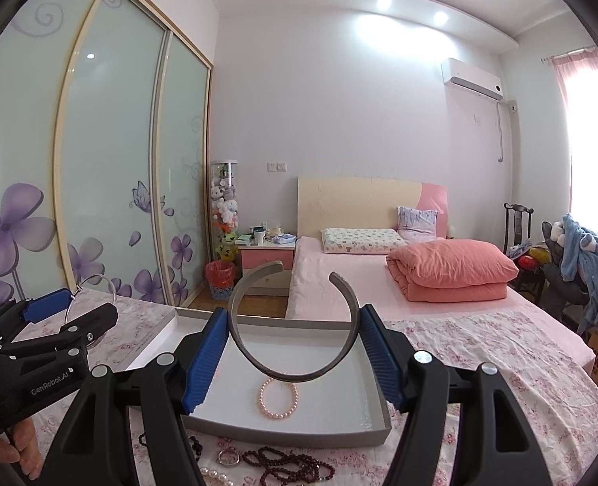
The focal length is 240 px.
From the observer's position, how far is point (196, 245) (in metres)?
2.046

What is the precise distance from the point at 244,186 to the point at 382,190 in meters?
1.276

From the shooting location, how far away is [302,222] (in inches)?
85.81

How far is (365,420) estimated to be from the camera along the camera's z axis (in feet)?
0.689

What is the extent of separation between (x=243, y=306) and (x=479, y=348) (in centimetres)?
177.6

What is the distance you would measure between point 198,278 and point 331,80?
88.37 inches

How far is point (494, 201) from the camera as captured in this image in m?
2.118

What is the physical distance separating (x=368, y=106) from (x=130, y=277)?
236.8 cm

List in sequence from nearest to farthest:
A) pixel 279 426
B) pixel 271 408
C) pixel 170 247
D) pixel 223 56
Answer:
pixel 279 426, pixel 271 408, pixel 170 247, pixel 223 56

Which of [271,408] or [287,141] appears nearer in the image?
[271,408]

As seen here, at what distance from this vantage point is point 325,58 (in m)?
1.882

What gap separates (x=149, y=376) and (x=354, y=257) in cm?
171.0

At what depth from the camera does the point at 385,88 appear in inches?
75.89

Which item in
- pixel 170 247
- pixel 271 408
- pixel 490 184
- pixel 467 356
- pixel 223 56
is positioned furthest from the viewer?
pixel 490 184

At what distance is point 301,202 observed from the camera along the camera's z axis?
2151 mm

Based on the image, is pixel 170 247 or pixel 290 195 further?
pixel 290 195

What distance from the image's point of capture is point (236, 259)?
2132 mm

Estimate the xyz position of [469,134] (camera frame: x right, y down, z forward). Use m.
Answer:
(1.852, -1.177, 1.969)

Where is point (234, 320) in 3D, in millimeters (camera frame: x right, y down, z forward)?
(-33, 40, 119)

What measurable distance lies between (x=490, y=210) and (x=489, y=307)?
1863mm

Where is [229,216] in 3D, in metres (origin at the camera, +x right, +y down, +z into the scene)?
(-0.608, -0.236, 2.078)

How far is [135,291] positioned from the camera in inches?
47.48

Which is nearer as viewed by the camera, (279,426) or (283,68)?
(279,426)
